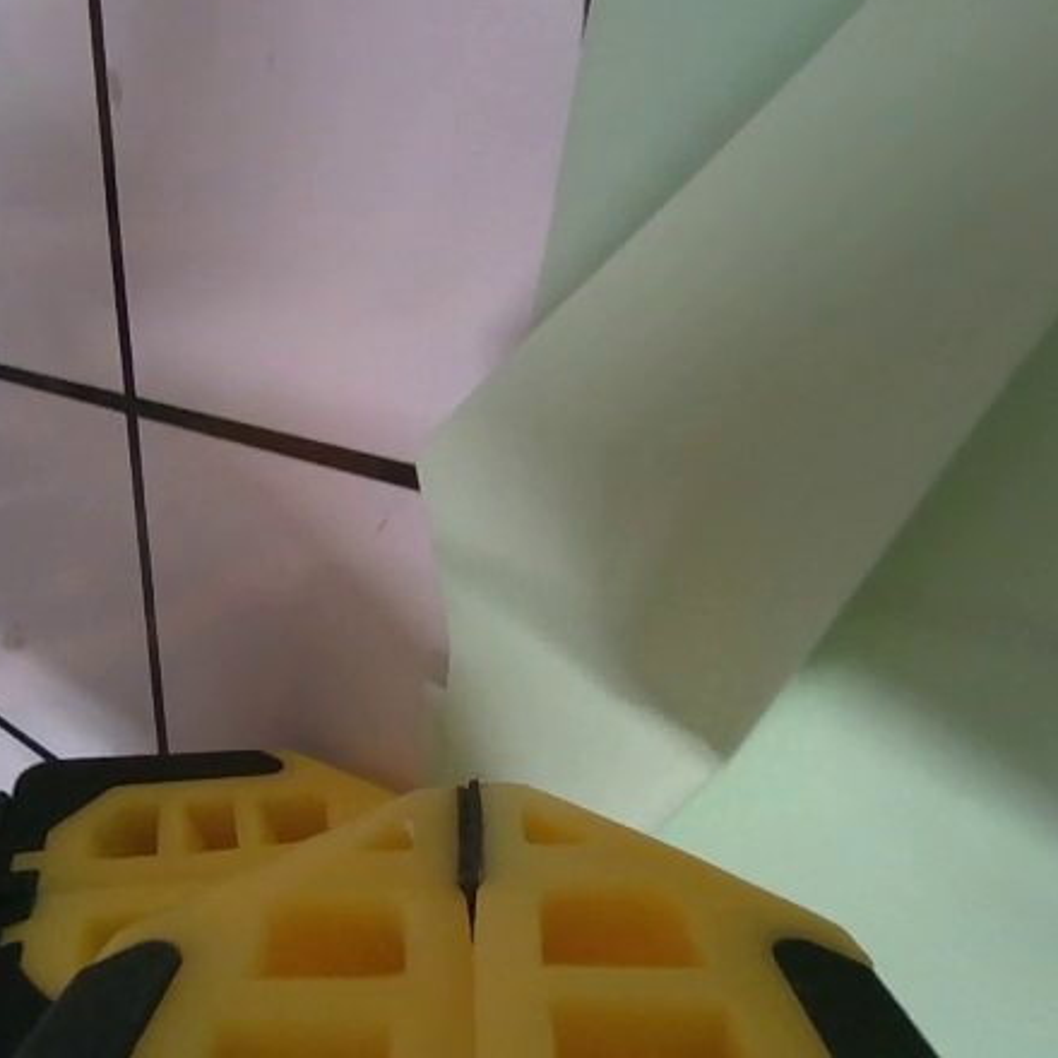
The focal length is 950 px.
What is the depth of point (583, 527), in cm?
11.9
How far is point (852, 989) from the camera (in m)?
0.058
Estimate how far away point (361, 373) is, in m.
0.140
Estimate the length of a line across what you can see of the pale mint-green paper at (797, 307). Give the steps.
True span ≈ 3.8 cm
Edges: (668, 205), (963, 438)
Apparent span = √((963 − 668)² + (438 − 205)²) = 376 px
